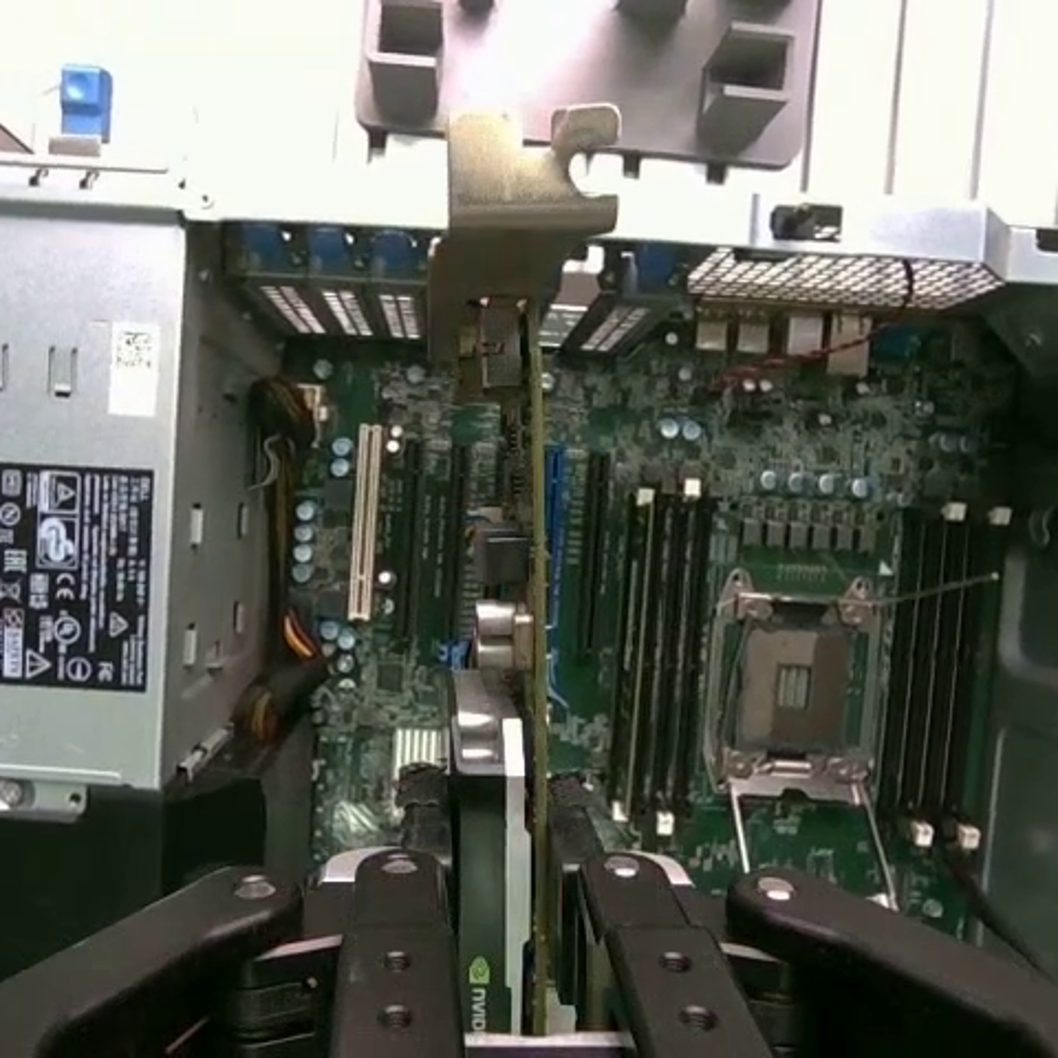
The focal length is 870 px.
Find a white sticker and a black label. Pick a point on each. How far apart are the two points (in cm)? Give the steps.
White sticker: at (133, 340), depth ≈ 24.7 cm
Black label: at (65, 530), depth ≈ 24.8 cm
Difference in the image plane ≈ 5.8 cm
Depth difference = 24.8 − 24.7 = 0.1 cm
Total distance = √(difference in the image plane² + depth difference²) = √(5.8² + 0.1²) = 5.8 cm
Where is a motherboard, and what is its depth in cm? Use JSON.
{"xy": [776, 534], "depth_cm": 38.7}
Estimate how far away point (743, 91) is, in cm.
36.1
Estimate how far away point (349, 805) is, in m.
0.397
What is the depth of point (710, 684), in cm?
39.3
